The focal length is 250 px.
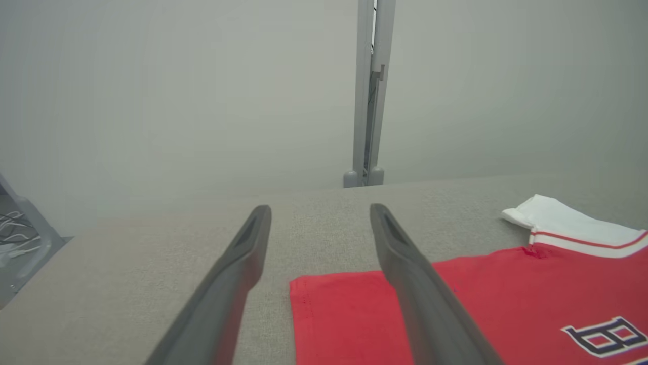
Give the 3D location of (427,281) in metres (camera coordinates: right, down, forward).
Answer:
(0.028, 0.024, 0.068)

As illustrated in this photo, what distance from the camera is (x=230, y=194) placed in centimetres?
69.9

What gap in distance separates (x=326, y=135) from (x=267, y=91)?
0.172 metres

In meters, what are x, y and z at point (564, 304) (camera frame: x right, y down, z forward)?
(0.218, 0.100, 0.213)

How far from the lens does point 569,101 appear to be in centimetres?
60.2

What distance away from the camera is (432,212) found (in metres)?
0.335

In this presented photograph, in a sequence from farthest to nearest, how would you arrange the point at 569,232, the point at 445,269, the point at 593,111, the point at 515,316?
the point at 593,111 > the point at 569,232 > the point at 445,269 > the point at 515,316

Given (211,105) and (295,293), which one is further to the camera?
(211,105)

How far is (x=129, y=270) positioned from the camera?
27.9 centimetres

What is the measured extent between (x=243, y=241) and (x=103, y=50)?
2.146 ft

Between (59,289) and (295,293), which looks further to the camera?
(59,289)

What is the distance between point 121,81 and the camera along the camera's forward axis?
1.679 feet

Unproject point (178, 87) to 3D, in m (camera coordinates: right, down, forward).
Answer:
(-0.319, -0.236, 0.529)

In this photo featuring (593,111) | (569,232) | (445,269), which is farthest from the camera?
(593,111)

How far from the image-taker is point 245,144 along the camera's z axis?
0.616 meters

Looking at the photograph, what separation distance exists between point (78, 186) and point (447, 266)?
35.64 inches

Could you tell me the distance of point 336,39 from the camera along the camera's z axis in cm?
49.9

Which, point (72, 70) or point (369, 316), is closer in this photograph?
point (369, 316)

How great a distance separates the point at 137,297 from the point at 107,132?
20.84 inches

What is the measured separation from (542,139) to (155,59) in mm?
980

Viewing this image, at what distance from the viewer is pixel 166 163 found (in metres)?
0.631

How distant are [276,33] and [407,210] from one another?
1.406ft

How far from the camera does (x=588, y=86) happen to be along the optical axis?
57.9cm
